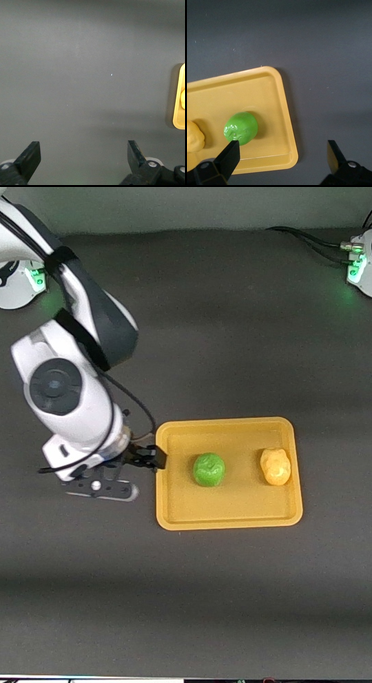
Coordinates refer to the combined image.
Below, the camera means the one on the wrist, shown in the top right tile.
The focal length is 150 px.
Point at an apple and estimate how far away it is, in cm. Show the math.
Pixel: (241, 128)
Edge pixels: (229, 141), (253, 116)
Size in the image = sqrt((253 - 229)**2 + (141 - 116)**2) = 35 px
Physical size ~ 8.0 cm
Depth = focal length * physical size / size in the image = 150 * 8.0 / 35 = 34.3 cm
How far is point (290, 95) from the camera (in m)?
0.38
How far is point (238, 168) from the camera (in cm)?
40.3
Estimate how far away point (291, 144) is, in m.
0.37
